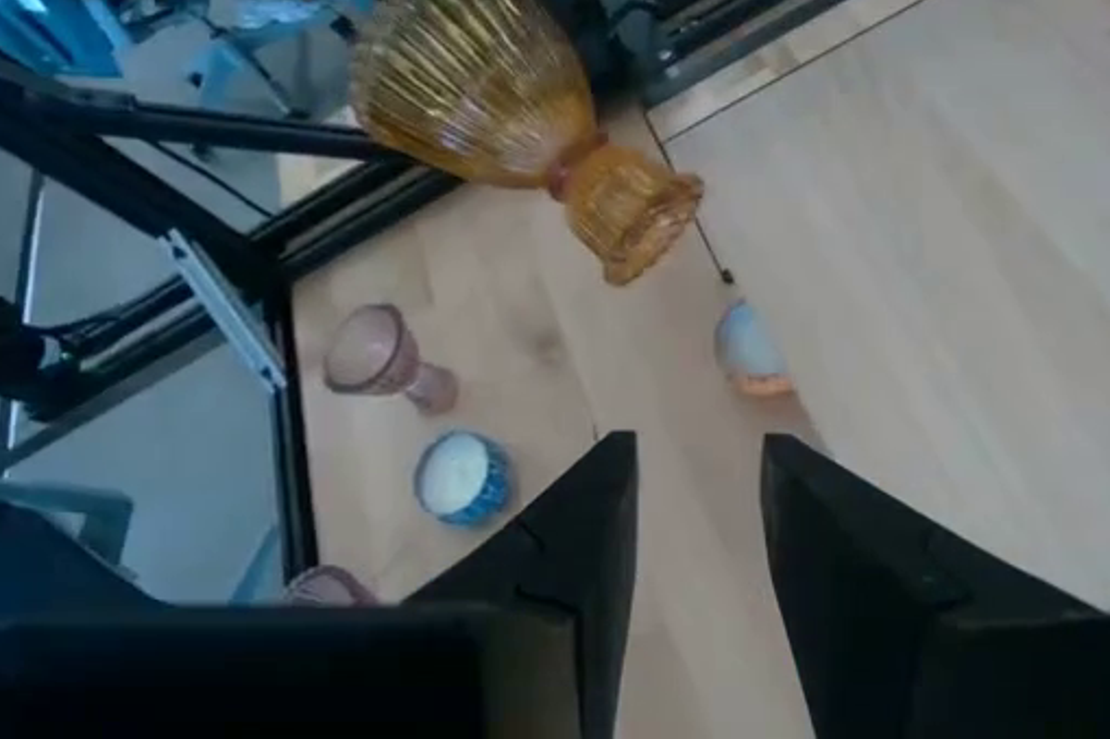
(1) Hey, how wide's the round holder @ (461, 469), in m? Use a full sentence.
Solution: The span of the round holder @ (461, 469) from edge to edge is 0.065 m.
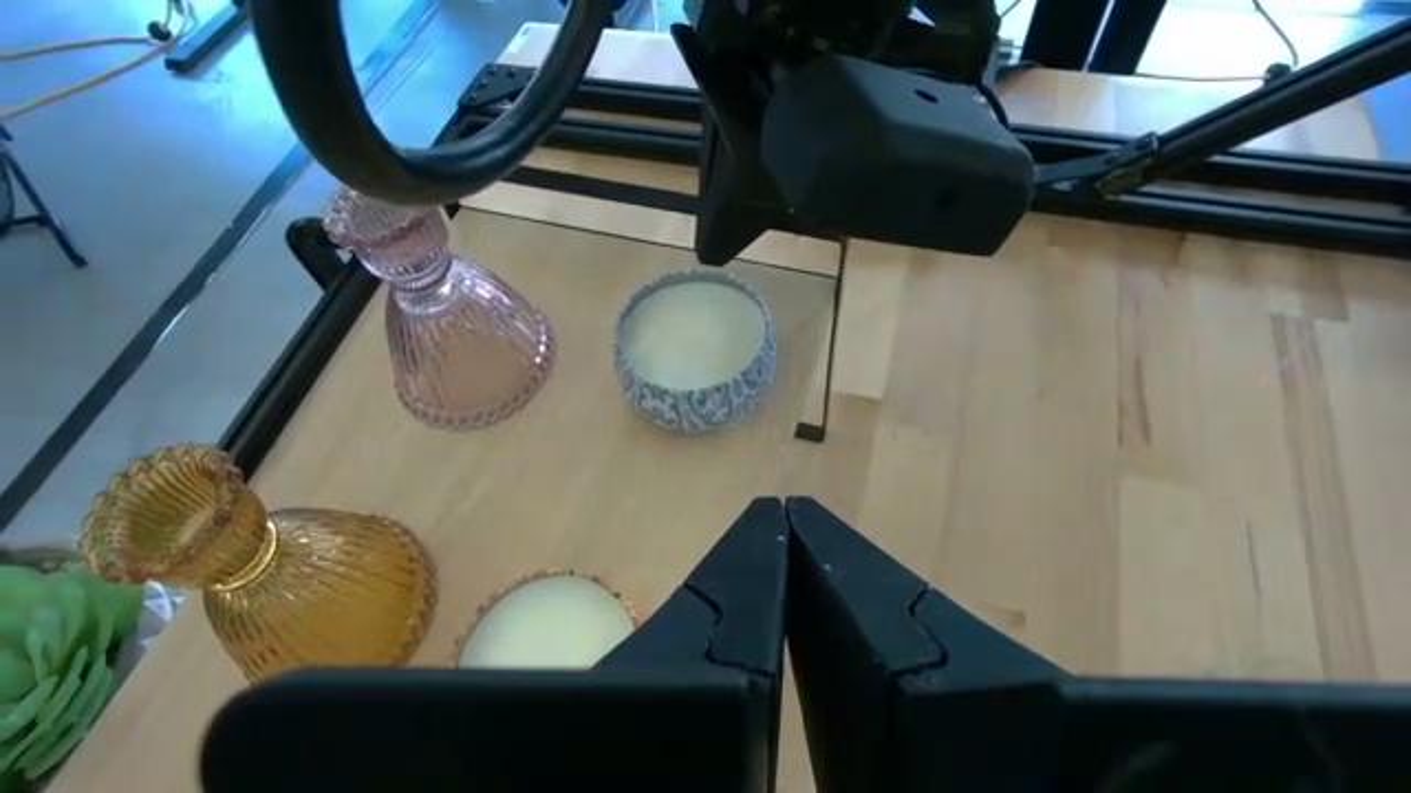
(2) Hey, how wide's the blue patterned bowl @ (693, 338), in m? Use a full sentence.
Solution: The span of the blue patterned bowl @ (693, 338) from edge to edge is 0.060 m.
